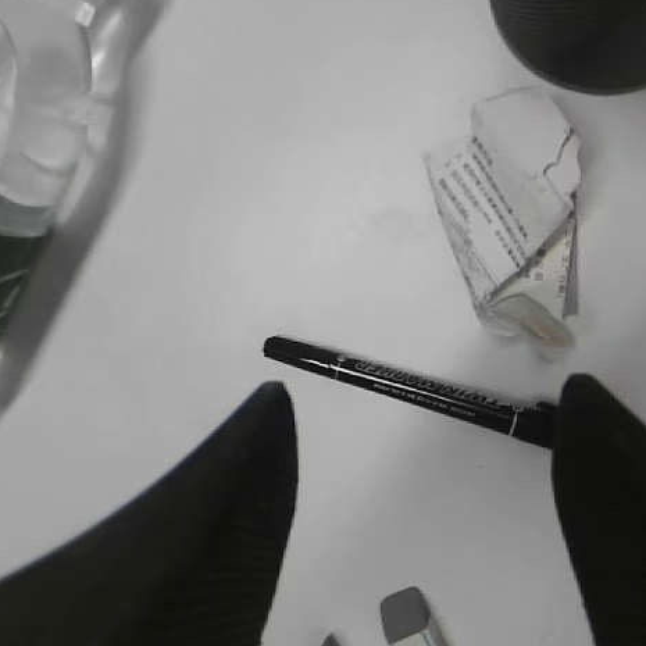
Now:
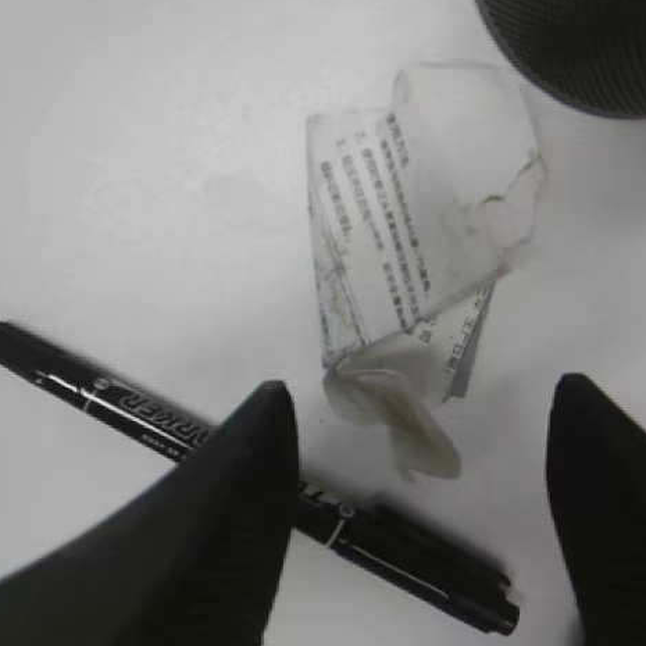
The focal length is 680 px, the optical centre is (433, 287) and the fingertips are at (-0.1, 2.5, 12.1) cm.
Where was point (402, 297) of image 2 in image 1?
[512, 249]
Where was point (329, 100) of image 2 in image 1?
[434, 141]
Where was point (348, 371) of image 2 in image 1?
[491, 306]
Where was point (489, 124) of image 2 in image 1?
[536, 122]
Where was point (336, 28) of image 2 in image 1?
[426, 95]
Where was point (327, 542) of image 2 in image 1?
[509, 432]
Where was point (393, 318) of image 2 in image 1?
[510, 263]
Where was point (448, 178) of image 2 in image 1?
[518, 163]
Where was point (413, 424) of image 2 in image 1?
[544, 335]
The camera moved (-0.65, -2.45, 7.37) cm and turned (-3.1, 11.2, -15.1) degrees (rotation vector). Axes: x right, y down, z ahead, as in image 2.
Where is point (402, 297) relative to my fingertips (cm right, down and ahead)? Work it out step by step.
Same point in image 1: (512, 249)
Lens distortion: small
Without the rotation = (512, 249) rotated by (3.1, -11.2, 15.1) degrees = (392, 217)
Parallax in y = 217 - 297 = -80 px
Pixels from centre = 217 - 287 = -70 px
Depth = (focal length * move down - pixels from centre * move ahead) / parallax = (680 * (-2.45) - (-70) * 7.37) / (-80) = (-1666 - (-515.9)) / (-80) = -1150.1 / (-80) = 14.4 cm
Right of the camera = (x - centre x) * depth / focal length = (402 - 433) * 14.4 / 680 = -0.7 cm
Down from the camera = (y - centre y) * depth / focal length = (297 - 287) * 14.4 / 680 = 0.2 cm
Offset = (right, down, depth) - fingertips = (-0.7, 0.2, 14.4) - (-0.1, 2.5, 12.1) = (-0.6, -2.3, 2.3) cm
Between the fingers? no
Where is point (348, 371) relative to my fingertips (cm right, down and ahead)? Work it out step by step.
Same point in image 1: (491, 306)
Lens distortion: small
Without the rotation = (491, 306) rotated by (3.1, -11.2, 15.1) degrees = (357, 266)
Parallax in y = 266 - 371 = -105 px
Pixels from centre = 266 - 287 = -21 px
Depth = (focal length * move down - pixels from centre * move ahead) / parallax = (680 * (-2.45) - (-21) * 7.37) / (-105) = (-1666 - (-154.77)) / (-105) = -1511.23 / (-105) = 14.4 cm
Right of the camera = (x - centre x) * depth / focal length = (348 - 433) * 14.4 / 680 = -1.8 cm
Down from the camera = (y - centre y) * depth / focal length = (371 - 287) * 14.4 / 680 = 1.8 cm
Offset = (right, down, depth) - fingertips = (-1.8, 1.8, 14.4) - (-0.1, 2.5, 12.1) = (-1.7, -0.7, 2.3) cm
Between the fingers? no
